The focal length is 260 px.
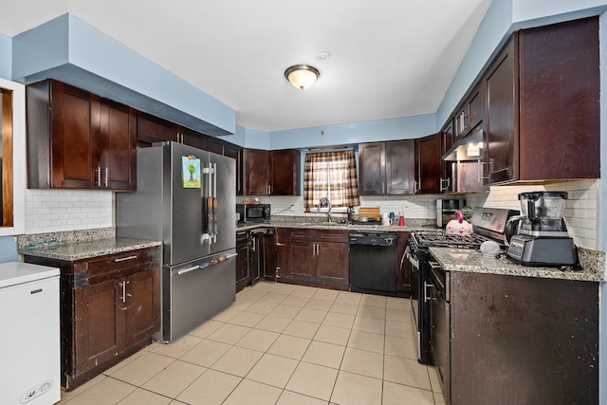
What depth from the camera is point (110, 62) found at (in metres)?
2.02

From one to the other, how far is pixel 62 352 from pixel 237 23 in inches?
104

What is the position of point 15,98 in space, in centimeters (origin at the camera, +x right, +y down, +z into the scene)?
(-221, -80, 202)

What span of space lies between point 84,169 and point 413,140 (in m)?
3.84

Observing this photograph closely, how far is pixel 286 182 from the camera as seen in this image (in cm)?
457

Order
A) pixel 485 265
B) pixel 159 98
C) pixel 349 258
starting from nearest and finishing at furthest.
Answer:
1. pixel 485 265
2. pixel 159 98
3. pixel 349 258

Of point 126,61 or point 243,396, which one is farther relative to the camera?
point 126,61

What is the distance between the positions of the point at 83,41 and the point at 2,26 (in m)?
0.65

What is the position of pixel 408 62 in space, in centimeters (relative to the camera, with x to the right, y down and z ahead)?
(96, -128, 241)

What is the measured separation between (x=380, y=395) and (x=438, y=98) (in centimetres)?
319

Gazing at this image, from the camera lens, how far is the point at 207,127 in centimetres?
333

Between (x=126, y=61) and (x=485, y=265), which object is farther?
(x=126, y=61)

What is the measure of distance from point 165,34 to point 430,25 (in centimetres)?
196

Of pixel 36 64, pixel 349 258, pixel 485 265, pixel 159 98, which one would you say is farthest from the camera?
pixel 349 258

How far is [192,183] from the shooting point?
8.57 feet

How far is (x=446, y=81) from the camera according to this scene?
2.77m

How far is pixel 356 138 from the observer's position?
4.21 metres

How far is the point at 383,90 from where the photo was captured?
3.04 metres

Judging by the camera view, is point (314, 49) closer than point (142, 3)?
No

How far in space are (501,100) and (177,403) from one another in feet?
9.18

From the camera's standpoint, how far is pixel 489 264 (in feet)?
5.11

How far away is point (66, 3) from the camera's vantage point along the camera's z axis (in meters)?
1.70

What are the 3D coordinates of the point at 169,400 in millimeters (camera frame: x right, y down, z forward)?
(-881, 1302, 1732)
